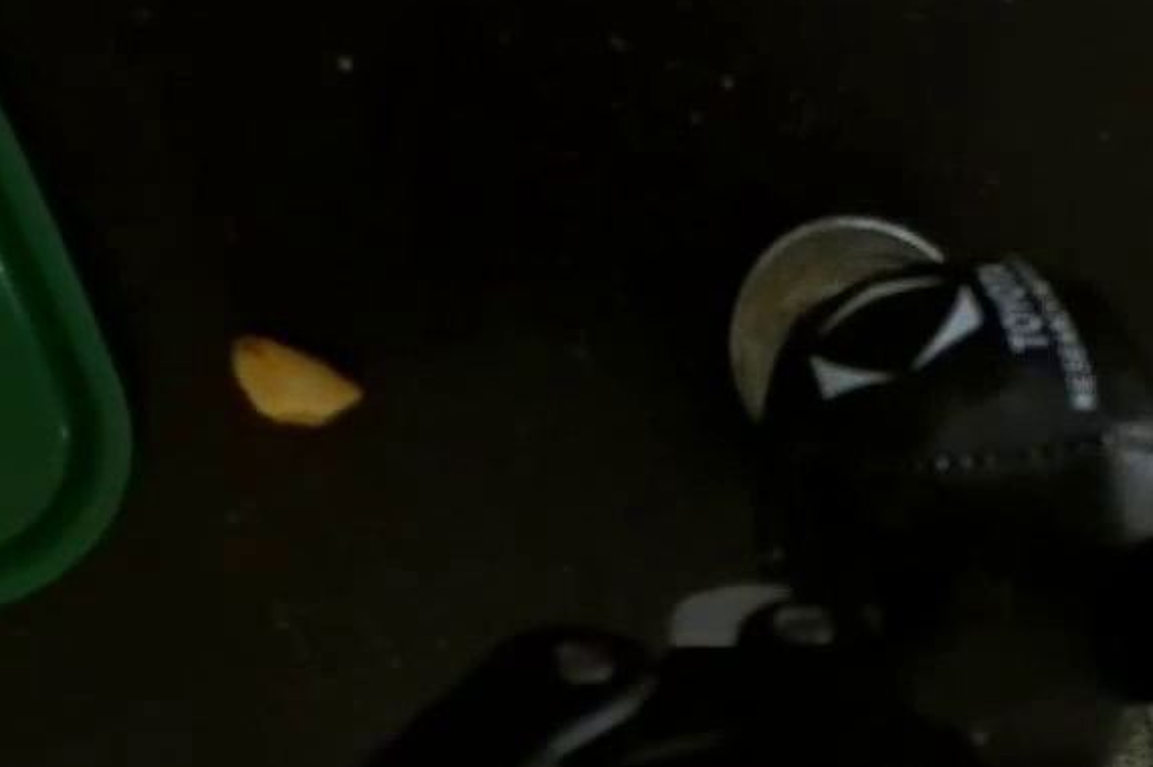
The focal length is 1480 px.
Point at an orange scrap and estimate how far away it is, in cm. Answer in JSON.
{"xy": [297, 382], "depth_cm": 18.5}
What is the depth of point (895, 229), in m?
0.196
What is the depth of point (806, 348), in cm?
15.4
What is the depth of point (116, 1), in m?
0.169
